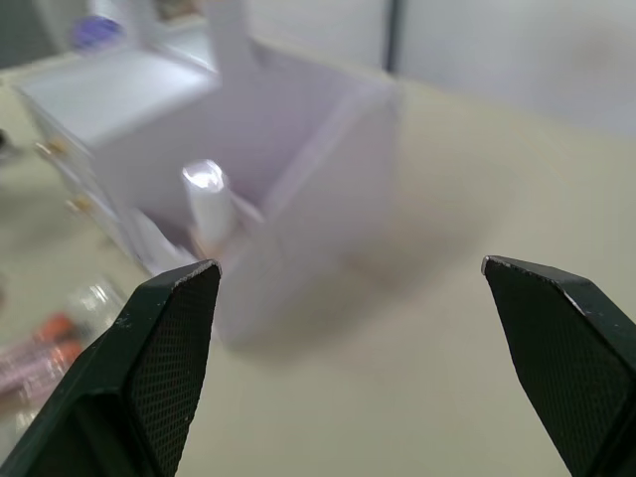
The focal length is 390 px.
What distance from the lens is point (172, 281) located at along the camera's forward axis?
0.076 meters

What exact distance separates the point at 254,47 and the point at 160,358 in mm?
298

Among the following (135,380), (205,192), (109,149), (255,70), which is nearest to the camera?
(135,380)

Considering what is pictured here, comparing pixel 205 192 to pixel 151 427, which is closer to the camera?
pixel 151 427

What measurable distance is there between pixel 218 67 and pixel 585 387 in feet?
0.989

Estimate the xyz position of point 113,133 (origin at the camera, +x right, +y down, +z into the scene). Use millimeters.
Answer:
(-139, -68, 262)

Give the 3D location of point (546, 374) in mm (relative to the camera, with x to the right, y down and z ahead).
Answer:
(44, 27, 75)

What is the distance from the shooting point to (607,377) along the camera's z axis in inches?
2.34

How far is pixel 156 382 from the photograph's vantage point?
0.205 ft

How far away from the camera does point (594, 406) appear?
0.062 meters

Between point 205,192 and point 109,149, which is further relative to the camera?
point 109,149

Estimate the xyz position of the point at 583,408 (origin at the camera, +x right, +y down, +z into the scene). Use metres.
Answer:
(0.045, 0.030, 0.065)

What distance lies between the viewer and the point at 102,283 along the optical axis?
0.323m

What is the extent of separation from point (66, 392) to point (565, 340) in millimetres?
82

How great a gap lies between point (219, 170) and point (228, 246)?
52mm

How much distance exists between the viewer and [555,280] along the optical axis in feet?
0.243

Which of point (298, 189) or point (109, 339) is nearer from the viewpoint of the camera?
point (109, 339)

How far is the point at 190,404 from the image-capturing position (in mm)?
76

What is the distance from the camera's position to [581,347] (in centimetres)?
6.5

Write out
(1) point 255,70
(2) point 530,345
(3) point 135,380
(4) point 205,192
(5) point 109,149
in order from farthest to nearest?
(1) point 255,70 → (5) point 109,149 → (4) point 205,192 → (2) point 530,345 → (3) point 135,380

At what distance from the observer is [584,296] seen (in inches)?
2.73

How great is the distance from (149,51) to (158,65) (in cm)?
4.7
